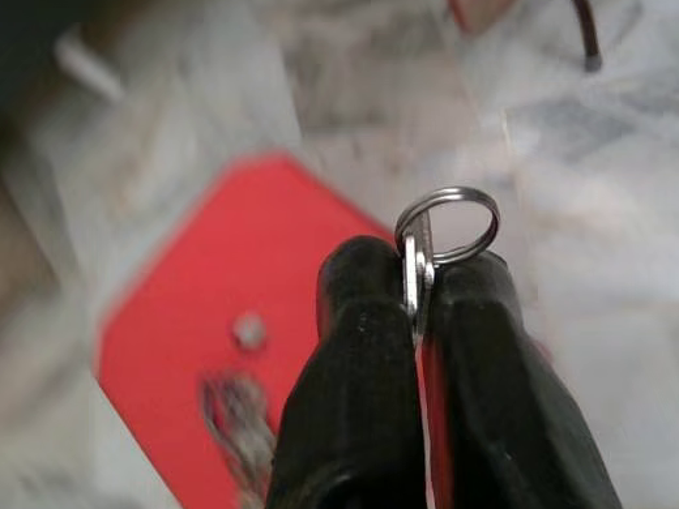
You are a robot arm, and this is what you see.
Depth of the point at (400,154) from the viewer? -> 948 millimetres
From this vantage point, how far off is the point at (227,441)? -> 418 millimetres
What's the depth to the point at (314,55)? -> 1091 millimetres
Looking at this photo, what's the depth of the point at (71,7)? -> 989 millimetres
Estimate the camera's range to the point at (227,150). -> 1110 millimetres
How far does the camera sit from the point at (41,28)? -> 983 millimetres
